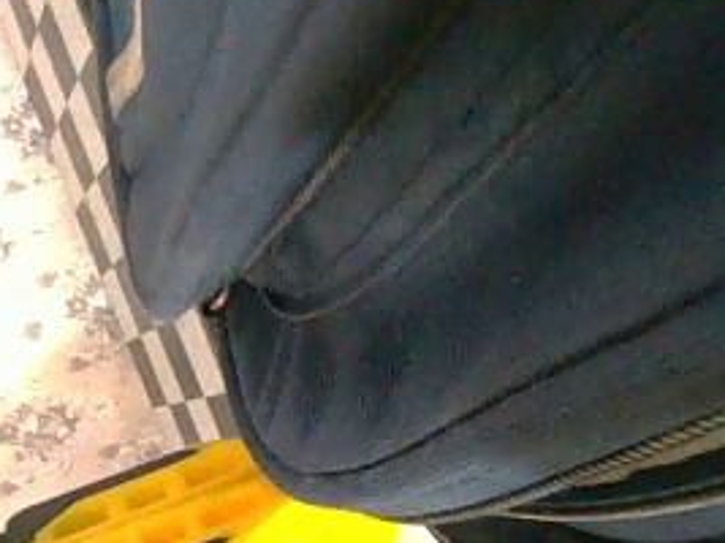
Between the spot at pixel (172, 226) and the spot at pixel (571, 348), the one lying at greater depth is the spot at pixel (172, 226).
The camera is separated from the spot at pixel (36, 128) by 664 millimeters.
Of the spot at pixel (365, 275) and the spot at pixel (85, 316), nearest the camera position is the spot at pixel (365, 275).
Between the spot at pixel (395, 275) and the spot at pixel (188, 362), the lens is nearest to the spot at pixel (395, 275).
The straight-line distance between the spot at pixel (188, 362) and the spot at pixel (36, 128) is 238 millimeters.
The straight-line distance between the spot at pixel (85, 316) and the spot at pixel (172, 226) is 522 millimeters.
